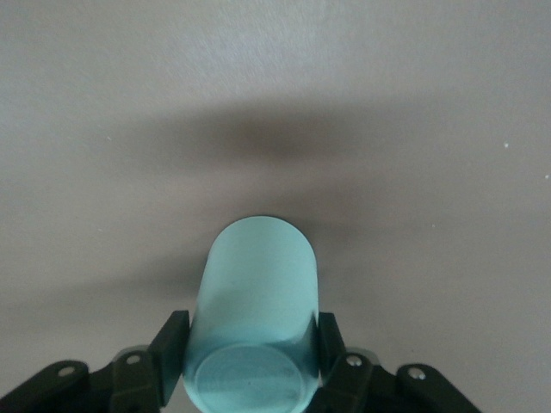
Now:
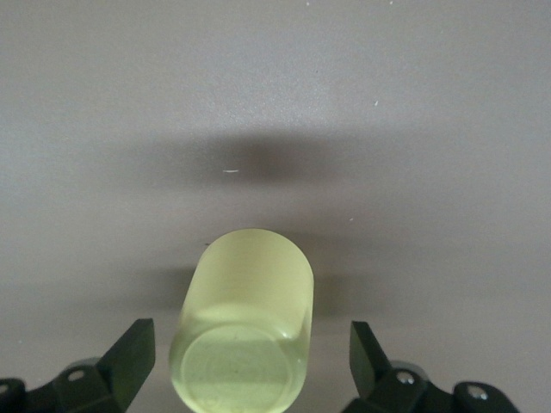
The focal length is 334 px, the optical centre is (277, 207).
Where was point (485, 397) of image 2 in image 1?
on the gripper
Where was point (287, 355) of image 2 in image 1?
moved
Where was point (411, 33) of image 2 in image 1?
out of view
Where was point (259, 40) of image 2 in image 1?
out of view
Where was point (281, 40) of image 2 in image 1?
out of view
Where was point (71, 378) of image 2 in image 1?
on the gripper
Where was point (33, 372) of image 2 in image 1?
out of view
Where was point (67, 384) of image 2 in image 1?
on the gripper
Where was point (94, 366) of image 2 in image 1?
on the gripper
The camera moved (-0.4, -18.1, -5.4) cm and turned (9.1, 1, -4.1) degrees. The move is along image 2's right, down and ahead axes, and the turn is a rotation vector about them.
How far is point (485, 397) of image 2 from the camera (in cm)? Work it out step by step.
Match in image 1: it moves with the camera, so can't triangulate
Estimated depth ~ 9.3 cm
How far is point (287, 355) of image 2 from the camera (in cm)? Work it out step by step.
Match in image 1: it moved, so can't triangulate
Estimated depth ~ 13.0 cm
